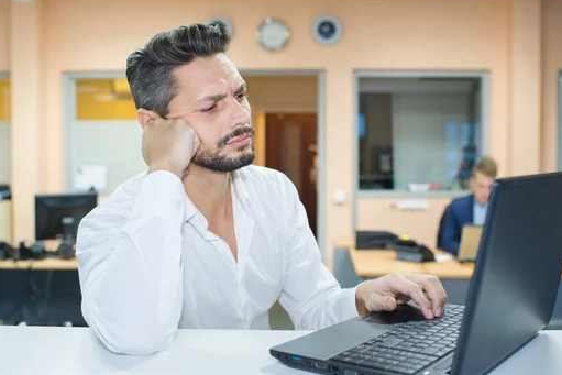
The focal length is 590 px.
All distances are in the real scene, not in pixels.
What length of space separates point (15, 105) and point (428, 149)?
13.0 feet

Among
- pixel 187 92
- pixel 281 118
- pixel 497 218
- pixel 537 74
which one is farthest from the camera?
pixel 281 118

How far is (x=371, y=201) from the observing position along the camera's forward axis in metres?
5.64

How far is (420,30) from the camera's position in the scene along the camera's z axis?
5535 mm

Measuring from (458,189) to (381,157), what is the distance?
80 centimetres

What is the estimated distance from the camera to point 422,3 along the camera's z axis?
5525 mm

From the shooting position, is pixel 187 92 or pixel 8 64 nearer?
pixel 187 92

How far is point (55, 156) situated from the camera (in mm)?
5831

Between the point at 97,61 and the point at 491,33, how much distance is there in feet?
12.3

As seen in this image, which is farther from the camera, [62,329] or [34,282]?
[34,282]

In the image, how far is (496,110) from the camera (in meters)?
5.54

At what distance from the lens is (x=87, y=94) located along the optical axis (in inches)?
233

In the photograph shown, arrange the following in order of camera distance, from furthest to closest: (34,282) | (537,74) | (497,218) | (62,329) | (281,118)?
(281,118), (537,74), (34,282), (62,329), (497,218)

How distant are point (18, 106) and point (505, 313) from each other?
18.7 feet

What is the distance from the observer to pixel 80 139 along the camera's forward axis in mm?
5920

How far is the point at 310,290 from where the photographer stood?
1.59 m

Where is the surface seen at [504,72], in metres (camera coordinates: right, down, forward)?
(2.10, -1.09, 5.52)

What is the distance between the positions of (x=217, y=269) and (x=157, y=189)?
404 millimetres

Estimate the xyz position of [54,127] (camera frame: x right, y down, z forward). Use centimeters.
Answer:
(-221, -59, 584)

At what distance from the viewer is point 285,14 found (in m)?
5.54

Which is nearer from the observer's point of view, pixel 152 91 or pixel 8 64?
pixel 152 91

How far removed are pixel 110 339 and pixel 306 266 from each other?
75 centimetres

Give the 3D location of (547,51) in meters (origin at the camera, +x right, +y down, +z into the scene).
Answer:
(2.52, -1.29, 5.54)
